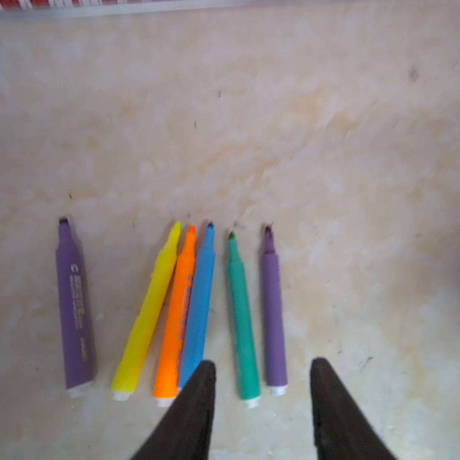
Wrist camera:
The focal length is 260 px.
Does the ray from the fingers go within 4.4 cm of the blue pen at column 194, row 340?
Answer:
no
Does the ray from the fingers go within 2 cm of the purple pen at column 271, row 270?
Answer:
no
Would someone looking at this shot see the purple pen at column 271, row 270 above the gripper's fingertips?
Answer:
yes
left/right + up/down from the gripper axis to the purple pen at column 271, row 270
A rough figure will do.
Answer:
1 cm right / 4 cm down
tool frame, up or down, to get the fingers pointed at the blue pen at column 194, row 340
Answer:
down
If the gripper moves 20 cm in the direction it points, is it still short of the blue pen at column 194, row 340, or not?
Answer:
no
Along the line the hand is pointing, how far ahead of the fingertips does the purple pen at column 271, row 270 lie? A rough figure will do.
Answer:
11 cm
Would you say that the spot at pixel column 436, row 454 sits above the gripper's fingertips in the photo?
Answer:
no
